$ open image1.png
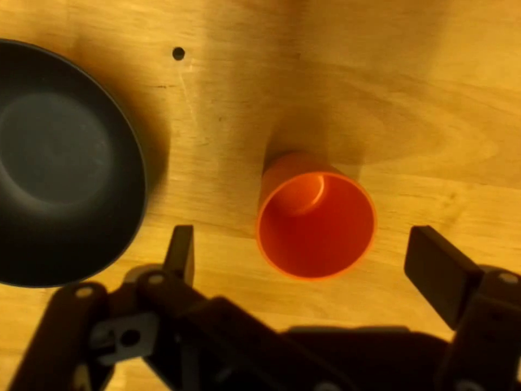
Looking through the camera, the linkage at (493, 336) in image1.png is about 0.089 meters away.
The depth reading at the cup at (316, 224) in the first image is 0.326 meters.
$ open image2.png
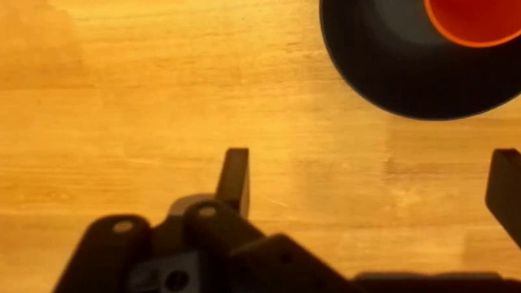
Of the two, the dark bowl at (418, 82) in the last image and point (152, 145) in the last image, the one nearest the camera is the dark bowl at (418, 82) in the last image.
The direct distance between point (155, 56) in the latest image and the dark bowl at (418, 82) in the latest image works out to 0.236 meters.
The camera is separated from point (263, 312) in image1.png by 0.390 meters.
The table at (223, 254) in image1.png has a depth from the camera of 0.363 meters.
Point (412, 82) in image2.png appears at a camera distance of 0.379 meters.
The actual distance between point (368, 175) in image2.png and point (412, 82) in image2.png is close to 0.122 meters.
